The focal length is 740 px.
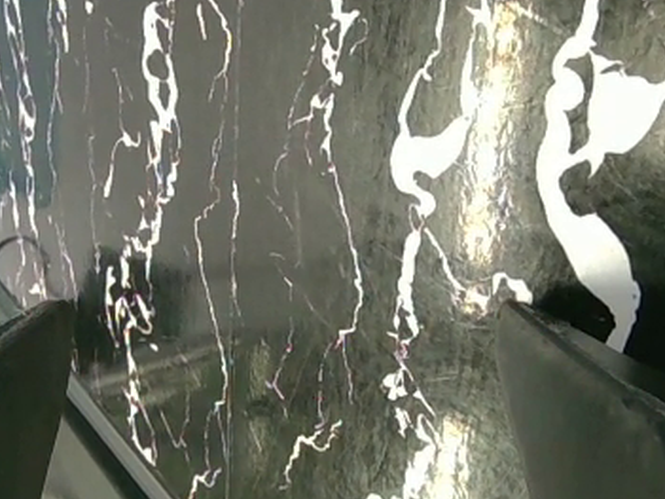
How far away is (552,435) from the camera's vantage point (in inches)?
4.85

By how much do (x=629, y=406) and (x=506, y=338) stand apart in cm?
5.3

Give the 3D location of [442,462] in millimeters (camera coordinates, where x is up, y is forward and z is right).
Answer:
(-51, 183, 26)

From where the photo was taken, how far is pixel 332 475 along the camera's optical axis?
0.727ft

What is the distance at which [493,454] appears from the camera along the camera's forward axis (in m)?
0.169

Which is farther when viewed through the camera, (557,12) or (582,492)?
(557,12)

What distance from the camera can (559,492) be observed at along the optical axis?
0.120 metres

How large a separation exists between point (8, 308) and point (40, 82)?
0.652 ft

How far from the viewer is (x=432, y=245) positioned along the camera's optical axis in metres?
0.170

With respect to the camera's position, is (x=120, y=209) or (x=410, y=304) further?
(x=120, y=209)

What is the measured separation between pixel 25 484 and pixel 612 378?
9.4 cm

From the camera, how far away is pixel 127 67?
0.907ft

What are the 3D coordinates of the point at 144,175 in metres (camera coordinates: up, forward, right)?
(0.029, 0.283, -0.073)

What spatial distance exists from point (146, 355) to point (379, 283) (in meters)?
0.161

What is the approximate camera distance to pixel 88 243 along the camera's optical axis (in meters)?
0.347

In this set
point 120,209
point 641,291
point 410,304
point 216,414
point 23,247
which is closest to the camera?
point 641,291

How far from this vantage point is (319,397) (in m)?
0.219

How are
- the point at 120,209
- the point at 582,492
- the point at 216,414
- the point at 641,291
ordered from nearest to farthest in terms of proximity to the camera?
the point at 582,492
the point at 641,291
the point at 216,414
the point at 120,209

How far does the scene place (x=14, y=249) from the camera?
1.481 feet

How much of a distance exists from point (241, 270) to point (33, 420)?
118mm

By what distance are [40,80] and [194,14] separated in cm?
15.9

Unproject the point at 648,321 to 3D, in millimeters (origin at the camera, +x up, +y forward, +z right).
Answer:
(-13, 133, 55)

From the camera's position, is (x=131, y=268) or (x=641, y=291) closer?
(x=641, y=291)
